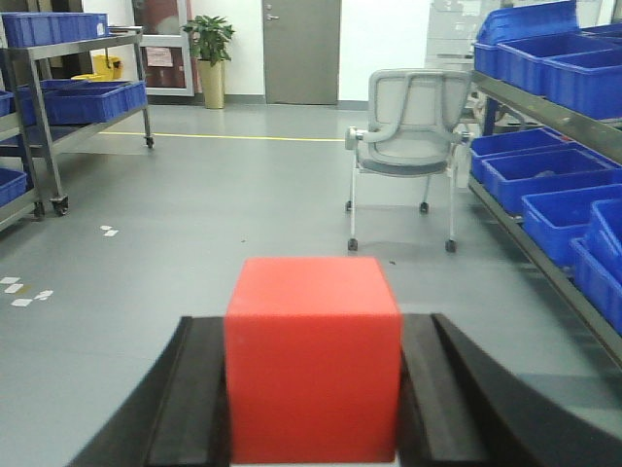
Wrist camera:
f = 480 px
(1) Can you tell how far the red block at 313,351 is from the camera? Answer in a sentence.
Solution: In this image, the depth of the red block at 313,351 is roughly 3.5 inches.
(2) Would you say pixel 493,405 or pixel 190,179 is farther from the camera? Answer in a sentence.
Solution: Comparing pixel 493,405 with pixel 190,179, the object at greater depth is pixel 190,179.
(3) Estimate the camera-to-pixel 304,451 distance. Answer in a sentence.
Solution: Pixel 304,451 is at a depth of 3.8 inches.
